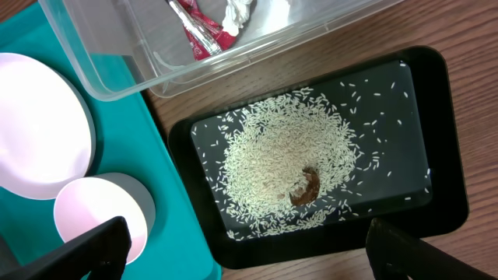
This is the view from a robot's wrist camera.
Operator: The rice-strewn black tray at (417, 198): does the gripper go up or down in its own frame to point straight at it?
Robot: Down.
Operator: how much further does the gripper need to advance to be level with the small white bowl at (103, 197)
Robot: 195 mm.
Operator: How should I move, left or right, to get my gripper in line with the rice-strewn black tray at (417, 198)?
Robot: Right.
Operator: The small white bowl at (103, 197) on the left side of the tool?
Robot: Yes.
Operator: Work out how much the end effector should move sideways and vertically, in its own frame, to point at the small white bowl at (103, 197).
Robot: Left: 190 mm, down: 136 mm.
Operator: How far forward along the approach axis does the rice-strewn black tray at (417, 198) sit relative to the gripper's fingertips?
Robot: 161 mm.
